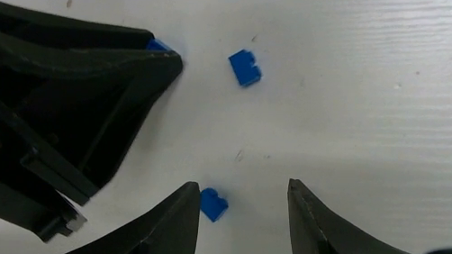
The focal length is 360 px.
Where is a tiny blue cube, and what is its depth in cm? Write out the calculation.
Pixel: (248, 74)
Endpoints: (238, 52), (252, 83)
Size in pixels = sqrt((252 - 238)^2 + (83 - 52)^2) = 34 px
Physical size: about 1.7 cm
Depth = focal length * physical size / size in pixels = 360 * 1.7 / 34 = 18.0 cm
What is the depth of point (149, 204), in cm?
21.1
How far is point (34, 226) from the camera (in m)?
0.132
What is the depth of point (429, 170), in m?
0.158
